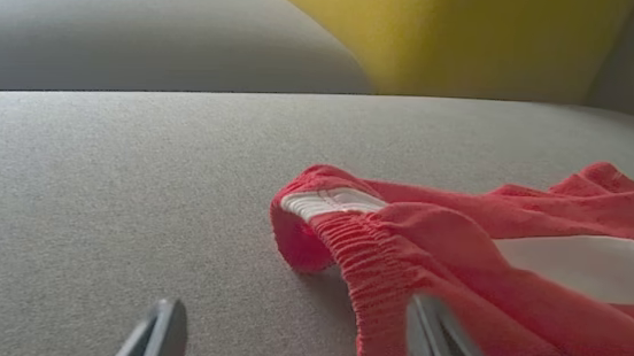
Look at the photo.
Operator: how much further is the surface at (434, 25) than the surface at (4, 300) from the cam
Robot: The depth of the surface at (434, 25) exceeds that of the surface at (4, 300) by 52.1 centimeters.
Operator: How far is the surface at (377, 37) from the surface at (102, 198)?
Robot: As the crow flies, the surface at (377, 37) to the surface at (102, 198) is 58.7 centimeters.
Operator: Estimate depth: the surface at (250, 170).
Robot: The surface at (250, 170) lies at roughly 33.0 centimeters from the camera.
Operator: At what distance from the camera does the surface at (102, 198) appear?
Robot: The depth of the surface at (102, 198) is 27.5 centimeters.
Operator: Figure out whether the surface at (75, 214) or the surface at (384, 343) is nearer the camera.
Robot: Of the surface at (384, 343) and the surface at (75, 214), the shallower in depth is the surface at (384, 343).
Operator: How far back from the lens is the surface at (377, 37)?
Robot: In this image, the depth of the surface at (377, 37) is roughly 79.6 centimeters.
